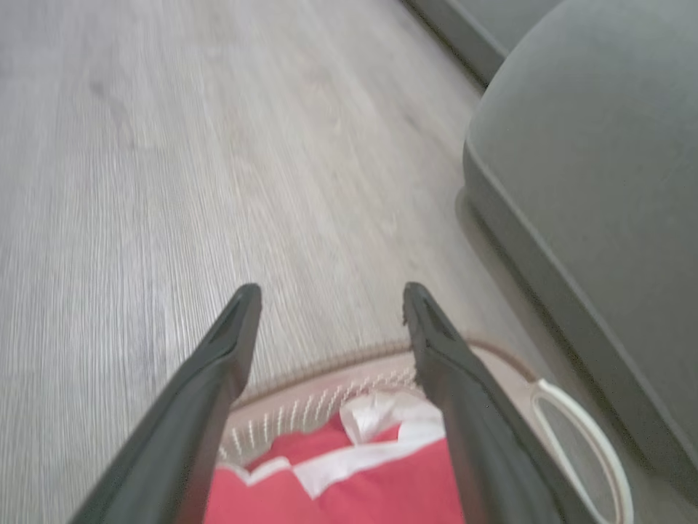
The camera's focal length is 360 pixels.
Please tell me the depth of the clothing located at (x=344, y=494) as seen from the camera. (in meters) Somewhere near 0.259m.
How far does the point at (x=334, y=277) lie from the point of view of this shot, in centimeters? 47.7cm from the camera.
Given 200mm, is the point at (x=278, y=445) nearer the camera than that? Nope
